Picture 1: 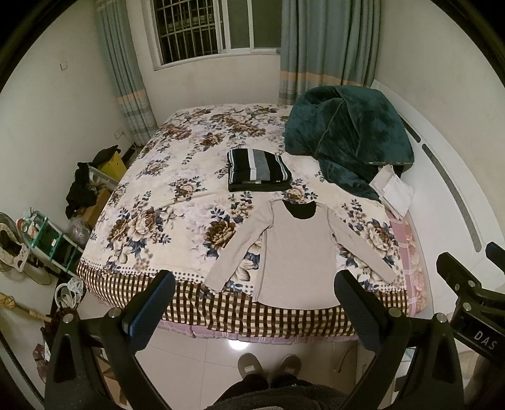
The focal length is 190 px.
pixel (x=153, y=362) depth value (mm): 896
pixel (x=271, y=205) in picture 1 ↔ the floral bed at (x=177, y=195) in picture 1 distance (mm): 516
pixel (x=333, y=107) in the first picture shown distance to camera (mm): 1058
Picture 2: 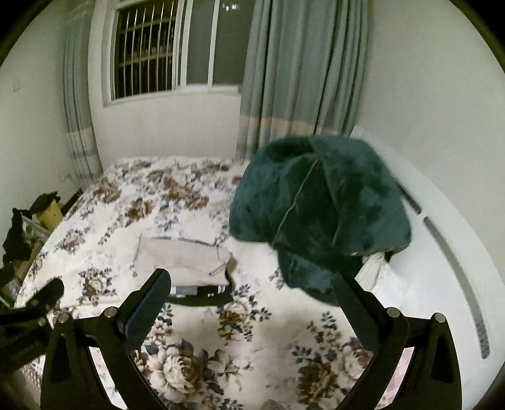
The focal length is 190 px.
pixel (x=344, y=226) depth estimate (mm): 737
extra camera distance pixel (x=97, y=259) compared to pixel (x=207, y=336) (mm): 120
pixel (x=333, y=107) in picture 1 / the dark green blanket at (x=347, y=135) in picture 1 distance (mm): 226
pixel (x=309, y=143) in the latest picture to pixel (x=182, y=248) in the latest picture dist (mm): 823
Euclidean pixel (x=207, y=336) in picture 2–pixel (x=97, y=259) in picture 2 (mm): 603
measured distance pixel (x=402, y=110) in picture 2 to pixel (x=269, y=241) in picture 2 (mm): 1067
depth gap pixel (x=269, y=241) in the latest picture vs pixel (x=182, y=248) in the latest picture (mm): 146
